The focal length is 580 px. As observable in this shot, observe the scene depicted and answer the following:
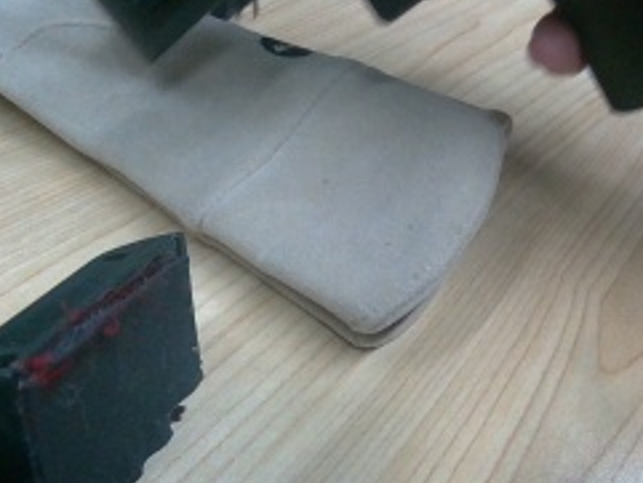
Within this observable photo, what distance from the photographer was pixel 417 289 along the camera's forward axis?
130mm

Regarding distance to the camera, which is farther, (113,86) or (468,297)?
(113,86)

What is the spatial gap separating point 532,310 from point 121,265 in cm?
11.0

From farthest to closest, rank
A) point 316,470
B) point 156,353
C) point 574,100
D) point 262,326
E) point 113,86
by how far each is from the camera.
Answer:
point 574,100 > point 113,86 > point 262,326 > point 316,470 > point 156,353

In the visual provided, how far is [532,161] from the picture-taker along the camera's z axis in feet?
0.65

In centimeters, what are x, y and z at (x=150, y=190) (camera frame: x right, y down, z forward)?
(-4.6, -1.4, 17.0)

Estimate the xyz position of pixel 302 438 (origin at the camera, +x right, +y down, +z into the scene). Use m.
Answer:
(-0.004, 0.043, 0.127)

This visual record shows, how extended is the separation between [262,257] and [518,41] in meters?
0.19

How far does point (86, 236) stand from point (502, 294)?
11.5cm

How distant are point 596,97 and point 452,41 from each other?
70mm

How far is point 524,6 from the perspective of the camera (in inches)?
11.42

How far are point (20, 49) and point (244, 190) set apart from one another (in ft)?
0.31

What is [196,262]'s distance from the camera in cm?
16.1

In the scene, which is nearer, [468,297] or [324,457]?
[324,457]

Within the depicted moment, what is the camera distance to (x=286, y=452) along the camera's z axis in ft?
0.41

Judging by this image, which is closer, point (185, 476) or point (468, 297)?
point (185, 476)

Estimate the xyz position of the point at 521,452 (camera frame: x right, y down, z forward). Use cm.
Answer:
(4.4, 4.7, 12.3)

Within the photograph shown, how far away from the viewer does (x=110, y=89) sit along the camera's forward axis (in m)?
0.18

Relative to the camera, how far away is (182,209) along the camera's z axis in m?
0.16

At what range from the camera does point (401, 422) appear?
0.423 feet

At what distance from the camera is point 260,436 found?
5.02 inches

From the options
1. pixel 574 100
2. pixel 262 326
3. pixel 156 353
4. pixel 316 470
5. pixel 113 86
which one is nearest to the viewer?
pixel 156 353

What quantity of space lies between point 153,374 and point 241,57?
0.413 ft
